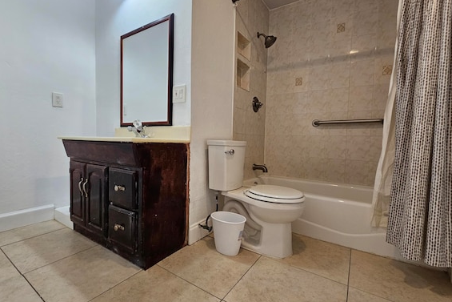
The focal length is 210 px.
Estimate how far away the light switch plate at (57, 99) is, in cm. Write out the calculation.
Edges: (57, 92), (57, 107)
Real span: about 13.6 cm
Span in the image = 107 - 92 = 15 px
Depth = focal length * real span / span in the image = 210 * 13.6 / 15 = 190.4 cm
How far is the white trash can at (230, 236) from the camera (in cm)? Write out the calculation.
Edges: (228, 211), (228, 256)
Real span: about 28.0 cm
Span in the image = 256 - 211 = 45 px
Depth = focal length * real span / span in the image = 210 * 28.0 / 45 = 130.7 cm
